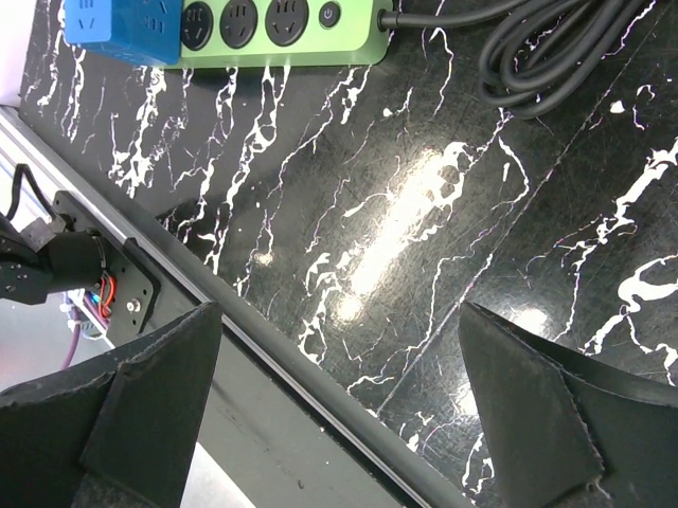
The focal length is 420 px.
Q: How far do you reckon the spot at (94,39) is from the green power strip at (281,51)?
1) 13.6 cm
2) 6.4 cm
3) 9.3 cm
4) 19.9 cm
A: 1
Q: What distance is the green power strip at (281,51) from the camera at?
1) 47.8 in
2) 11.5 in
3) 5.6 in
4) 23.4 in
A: 2
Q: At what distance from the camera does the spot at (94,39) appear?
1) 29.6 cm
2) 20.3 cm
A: 1
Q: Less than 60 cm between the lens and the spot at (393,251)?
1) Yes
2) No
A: 1
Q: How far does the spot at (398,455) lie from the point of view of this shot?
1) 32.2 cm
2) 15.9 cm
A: 1
